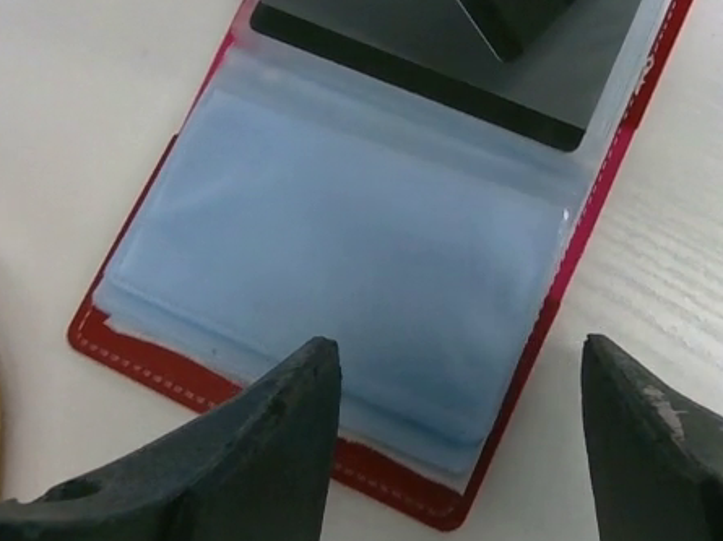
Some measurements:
[INFO] the wallet depth along approach from fingertips: 4 cm
[INFO] the wallet L/R of the fingertips: Left
